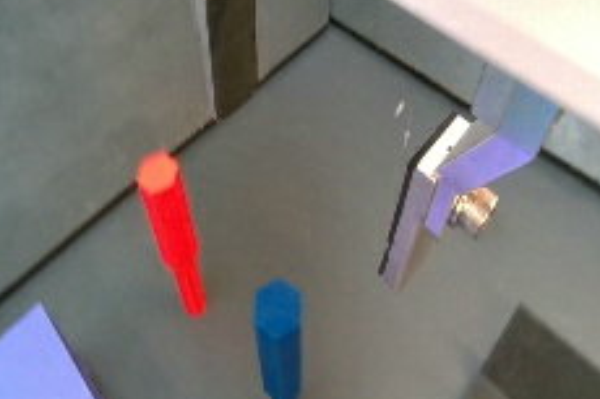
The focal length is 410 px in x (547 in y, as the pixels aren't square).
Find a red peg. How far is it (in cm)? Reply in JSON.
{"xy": [163, 194], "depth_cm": 21.2}
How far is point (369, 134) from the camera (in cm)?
37.1
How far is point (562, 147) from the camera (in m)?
0.337
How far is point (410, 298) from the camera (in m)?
0.291
